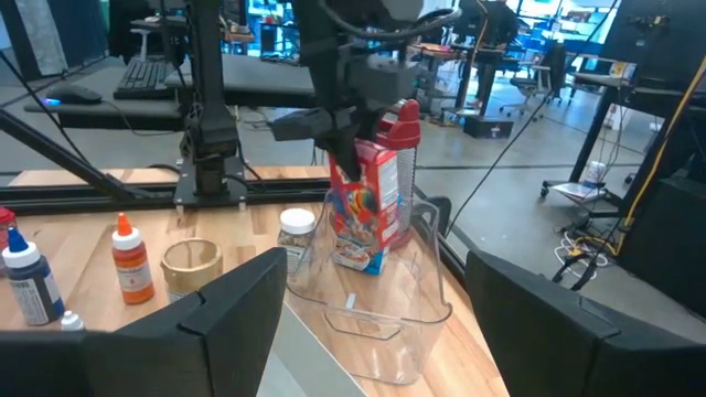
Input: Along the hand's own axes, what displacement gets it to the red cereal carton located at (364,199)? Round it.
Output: 1 centimeter right; 9 centimeters down; 31 centimeters forward
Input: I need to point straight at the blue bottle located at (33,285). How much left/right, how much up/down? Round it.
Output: 35 centimeters left; 16 centimeters down
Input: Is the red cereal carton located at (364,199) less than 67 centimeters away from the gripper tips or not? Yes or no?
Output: yes
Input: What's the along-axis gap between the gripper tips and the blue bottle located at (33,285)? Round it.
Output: 22 centimeters
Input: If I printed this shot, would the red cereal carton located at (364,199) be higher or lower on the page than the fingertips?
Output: higher
